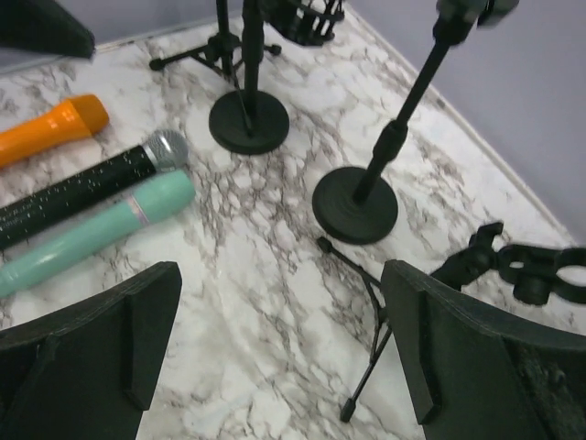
Prompt: If you pull the microphone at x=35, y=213 toward the centre of the photo, on which side of it are you, right or left?
A: right
B: left
Response: A: right

Prompt: A puck slides from the microphone horizontally toward the right border of the image. Will it go over the image's central vertical line?
A: no
B: yes
Response: B: yes

